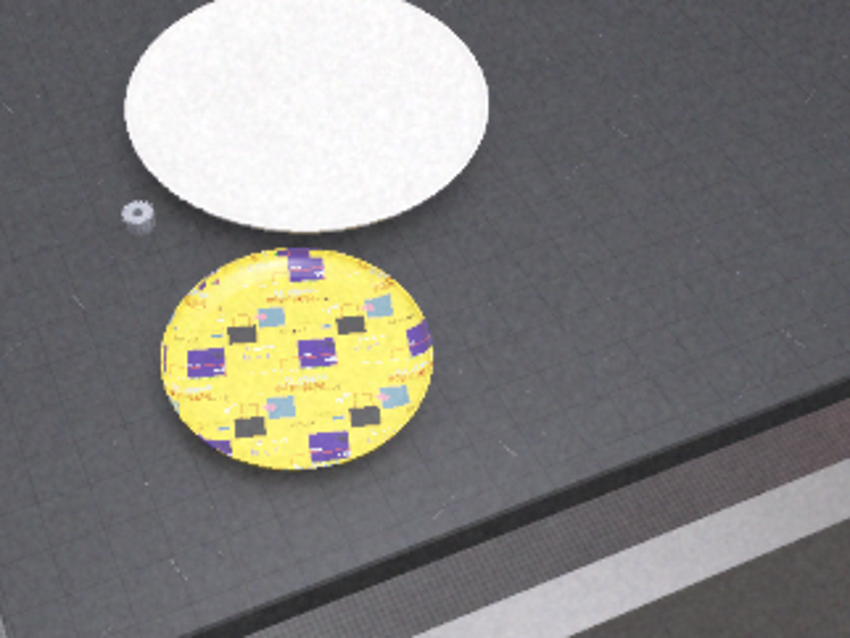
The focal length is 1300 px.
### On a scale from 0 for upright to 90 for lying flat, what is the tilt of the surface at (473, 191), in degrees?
90 degrees

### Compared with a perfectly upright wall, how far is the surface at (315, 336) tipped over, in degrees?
90 degrees

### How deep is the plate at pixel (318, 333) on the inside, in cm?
1.2 cm

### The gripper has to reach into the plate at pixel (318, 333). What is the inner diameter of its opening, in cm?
17.0 cm

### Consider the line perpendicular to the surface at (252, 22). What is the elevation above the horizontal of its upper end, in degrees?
72 degrees

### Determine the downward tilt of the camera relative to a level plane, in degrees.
52 degrees

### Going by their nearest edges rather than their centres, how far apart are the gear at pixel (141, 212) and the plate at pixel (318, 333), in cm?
6.9 cm

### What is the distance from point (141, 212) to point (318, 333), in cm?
16.2 cm

